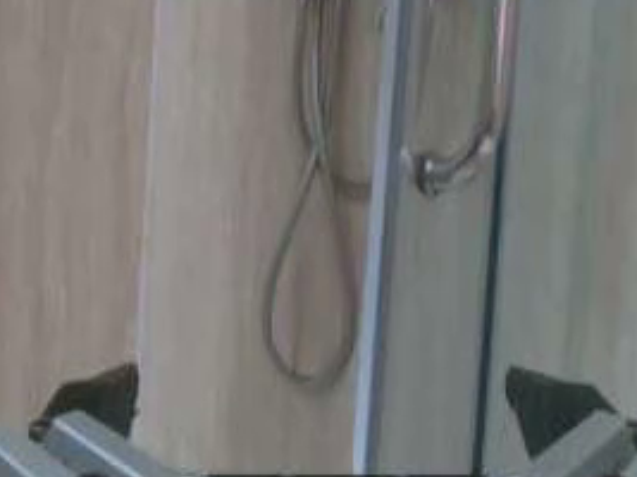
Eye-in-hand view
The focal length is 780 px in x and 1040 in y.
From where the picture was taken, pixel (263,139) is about 103 centimetres away.
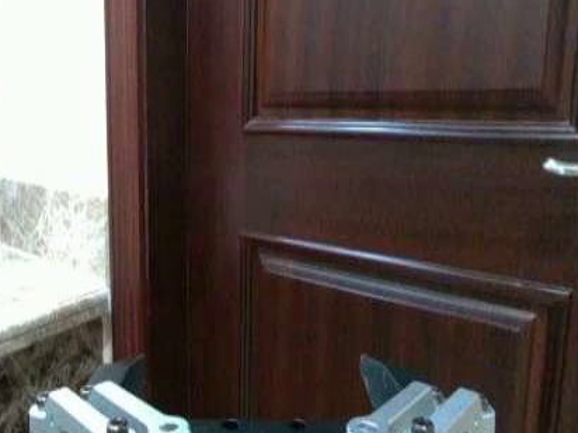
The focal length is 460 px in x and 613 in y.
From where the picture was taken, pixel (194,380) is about 78 centimetres away.
